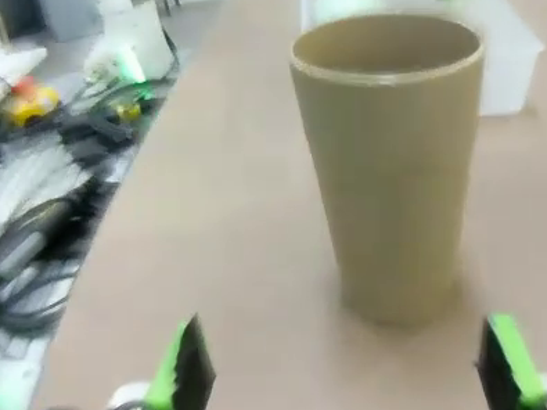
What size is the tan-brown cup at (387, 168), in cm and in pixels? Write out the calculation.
Real span ≈ 17.0 cm
Opposite edges: (387, 14), (387, 323)
Span in the image = 323 − 14 = 309 px
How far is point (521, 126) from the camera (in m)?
0.440
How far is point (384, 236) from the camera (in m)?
0.235
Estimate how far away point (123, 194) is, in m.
0.411
